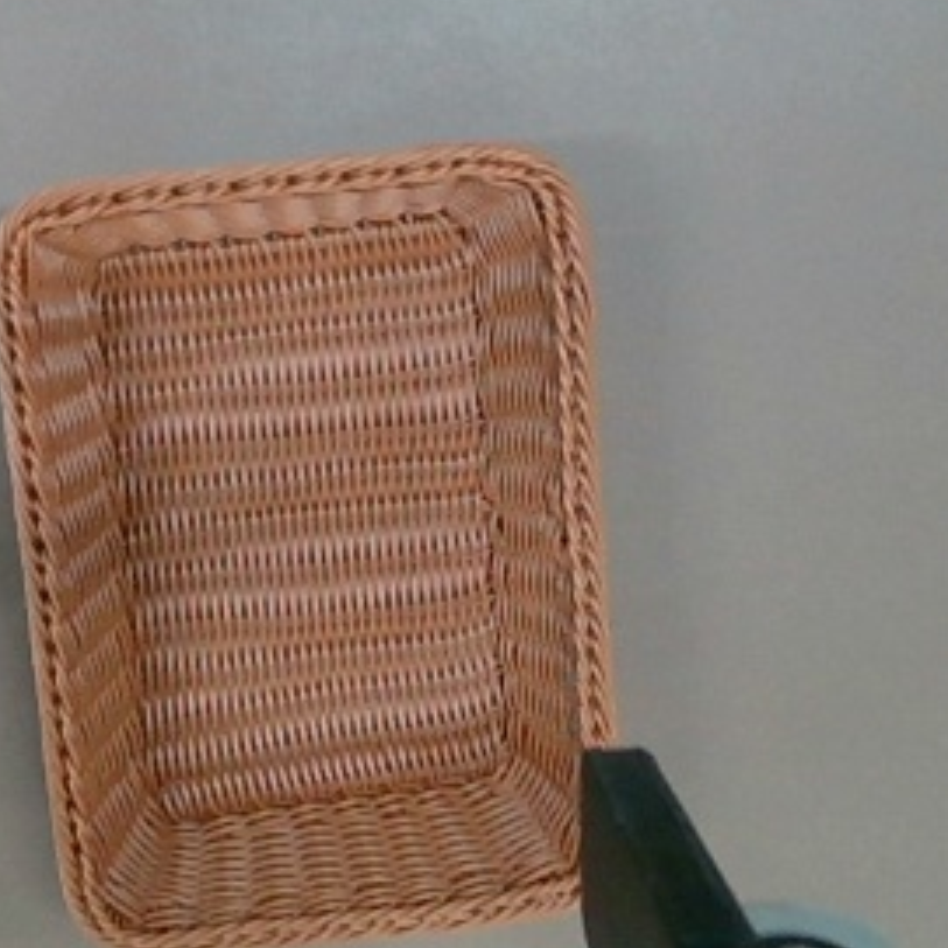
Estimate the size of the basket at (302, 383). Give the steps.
Physical size ≈ 32.8 cm
Opposite edges: (278, 167), (352, 936)
Size in the image = √((352 - 278)² + (936 - 167)²) = 773 px
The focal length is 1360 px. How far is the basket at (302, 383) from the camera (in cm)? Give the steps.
Distance from the camera = focal length · physical size / size in the image = 1360 · 32.8 / 773 = 57.7 cm
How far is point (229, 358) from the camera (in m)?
0.62
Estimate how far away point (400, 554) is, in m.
0.63
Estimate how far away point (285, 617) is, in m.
0.63
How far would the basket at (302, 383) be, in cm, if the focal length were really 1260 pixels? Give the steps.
Distance from the camera = focal length · physical size / size in the image = 1260 · 32.8 / 773 = 53.5 cm
